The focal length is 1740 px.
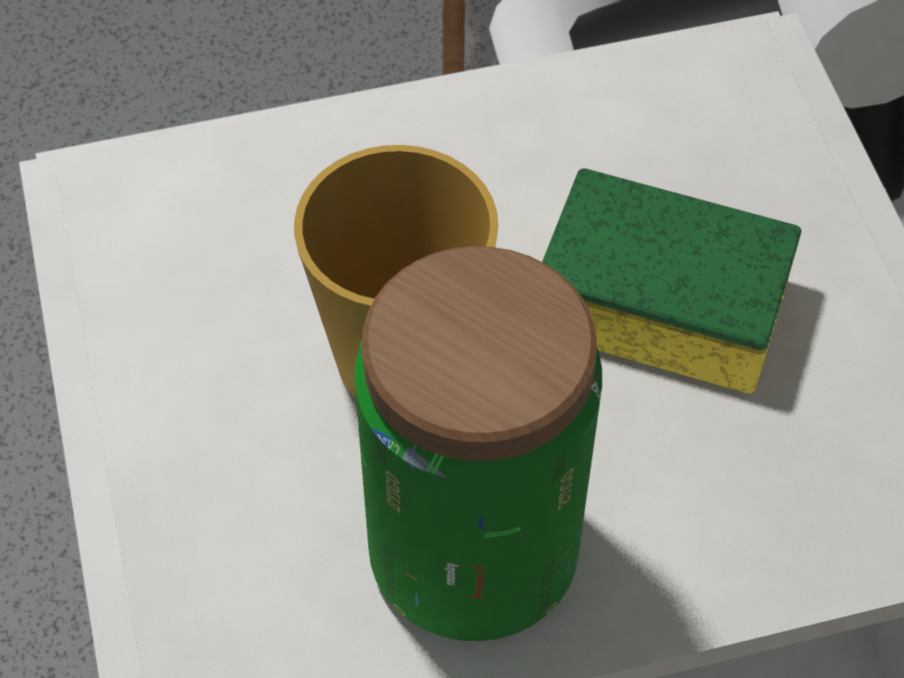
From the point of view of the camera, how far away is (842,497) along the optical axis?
654mm

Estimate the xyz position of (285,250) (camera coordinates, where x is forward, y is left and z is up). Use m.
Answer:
(0.718, 0.069, 0.037)

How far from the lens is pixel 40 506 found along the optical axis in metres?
2.114

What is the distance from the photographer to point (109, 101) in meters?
2.473

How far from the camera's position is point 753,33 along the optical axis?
78.6 centimetres

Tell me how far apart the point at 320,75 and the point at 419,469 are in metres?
2.031

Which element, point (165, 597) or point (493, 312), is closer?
point (493, 312)

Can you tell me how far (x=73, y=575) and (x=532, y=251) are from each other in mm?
1463

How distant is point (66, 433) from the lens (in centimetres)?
66.9

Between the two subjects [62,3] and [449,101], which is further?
[62,3]

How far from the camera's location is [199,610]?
62.8 cm

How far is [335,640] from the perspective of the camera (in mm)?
622

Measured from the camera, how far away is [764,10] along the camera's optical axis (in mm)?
1034

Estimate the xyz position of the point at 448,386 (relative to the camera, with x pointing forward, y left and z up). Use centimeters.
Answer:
(51.4, 0.1, -1.4)

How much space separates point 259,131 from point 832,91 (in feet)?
0.825

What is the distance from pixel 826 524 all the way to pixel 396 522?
17.9 centimetres

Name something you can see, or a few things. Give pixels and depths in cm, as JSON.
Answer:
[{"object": "sponge", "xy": [674, 276], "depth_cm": 66.4}]
